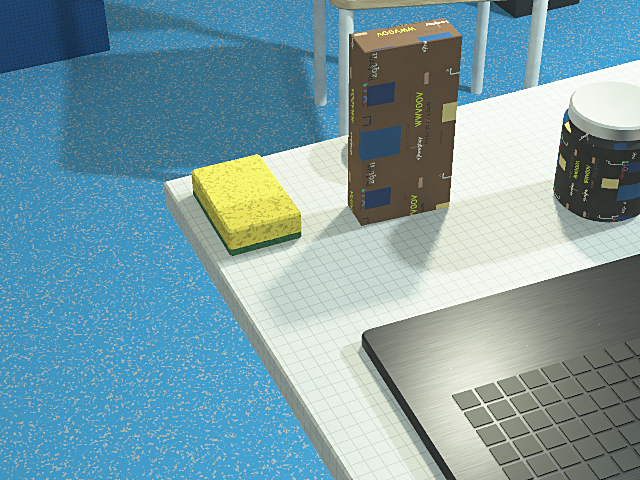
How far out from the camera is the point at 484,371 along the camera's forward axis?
2.833 ft

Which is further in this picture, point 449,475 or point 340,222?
point 340,222

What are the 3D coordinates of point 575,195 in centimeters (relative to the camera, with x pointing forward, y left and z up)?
(102.5, -23.2, 4.0)

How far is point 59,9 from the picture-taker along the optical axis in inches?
109.74

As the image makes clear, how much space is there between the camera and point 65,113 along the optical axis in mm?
2666

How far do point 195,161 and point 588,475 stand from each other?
181.1cm

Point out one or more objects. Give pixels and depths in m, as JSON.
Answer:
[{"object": "jar", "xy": [600, 153], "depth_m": 0.986}]

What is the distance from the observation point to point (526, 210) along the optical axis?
104.9cm

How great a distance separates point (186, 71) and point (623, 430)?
7.075 feet

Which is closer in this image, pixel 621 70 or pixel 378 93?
pixel 378 93

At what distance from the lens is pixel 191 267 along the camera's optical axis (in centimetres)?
220.3

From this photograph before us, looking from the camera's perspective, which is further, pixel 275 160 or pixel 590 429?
pixel 275 160

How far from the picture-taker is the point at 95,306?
211.3 centimetres

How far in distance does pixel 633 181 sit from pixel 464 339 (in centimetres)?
23.6

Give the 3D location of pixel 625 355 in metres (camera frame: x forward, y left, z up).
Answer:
(0.875, -0.236, -0.089)

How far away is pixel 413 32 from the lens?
95.0cm

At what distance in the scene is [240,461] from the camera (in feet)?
5.937

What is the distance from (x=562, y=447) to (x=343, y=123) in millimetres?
1525
